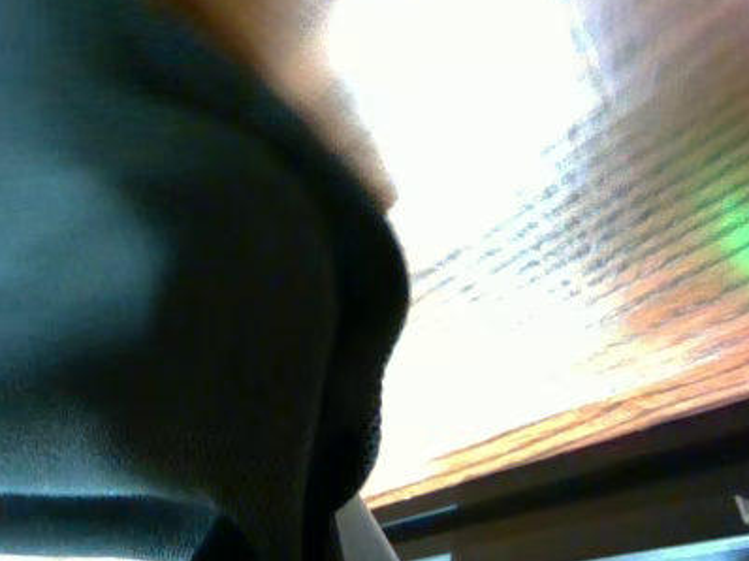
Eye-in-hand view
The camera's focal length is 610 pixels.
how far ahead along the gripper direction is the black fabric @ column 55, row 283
2.6cm.

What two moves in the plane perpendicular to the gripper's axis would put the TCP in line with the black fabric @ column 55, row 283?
4.2cm left / 2.5cm up.

